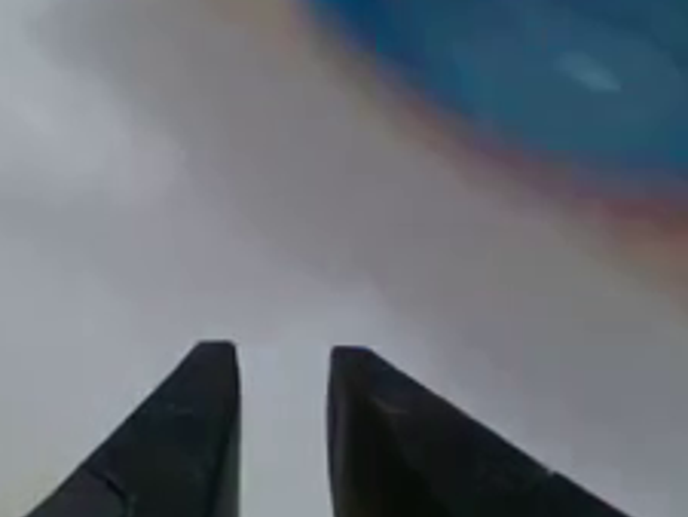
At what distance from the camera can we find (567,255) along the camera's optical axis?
307mm

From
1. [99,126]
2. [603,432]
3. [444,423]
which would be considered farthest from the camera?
[99,126]

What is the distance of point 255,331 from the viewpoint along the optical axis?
1.027 ft

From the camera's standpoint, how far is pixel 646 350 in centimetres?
29.6

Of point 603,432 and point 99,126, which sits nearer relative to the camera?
point 603,432

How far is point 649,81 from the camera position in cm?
31.3

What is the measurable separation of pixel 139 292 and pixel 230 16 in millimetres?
102

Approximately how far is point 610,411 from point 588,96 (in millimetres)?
94

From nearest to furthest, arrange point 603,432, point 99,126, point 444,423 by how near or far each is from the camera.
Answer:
point 444,423
point 603,432
point 99,126

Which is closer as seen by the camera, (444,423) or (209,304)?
(444,423)

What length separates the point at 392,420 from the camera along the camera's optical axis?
86 mm

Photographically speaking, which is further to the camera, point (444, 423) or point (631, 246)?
point (631, 246)

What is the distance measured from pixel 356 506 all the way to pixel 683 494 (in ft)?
0.709

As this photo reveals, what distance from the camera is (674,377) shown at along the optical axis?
29.3 cm

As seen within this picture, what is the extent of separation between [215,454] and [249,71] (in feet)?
0.895

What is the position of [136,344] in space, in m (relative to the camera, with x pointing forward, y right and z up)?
(0.317, -0.068, -0.028)

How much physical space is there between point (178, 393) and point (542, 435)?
0.218m

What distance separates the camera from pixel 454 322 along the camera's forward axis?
1.003ft

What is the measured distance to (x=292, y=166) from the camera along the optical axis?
32.7 cm

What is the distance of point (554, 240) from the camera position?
1.011ft

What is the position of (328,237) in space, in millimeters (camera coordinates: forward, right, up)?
(318, -6, 7)

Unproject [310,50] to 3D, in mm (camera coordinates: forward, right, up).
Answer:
(337, -12, 70)

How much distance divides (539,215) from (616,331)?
40 mm
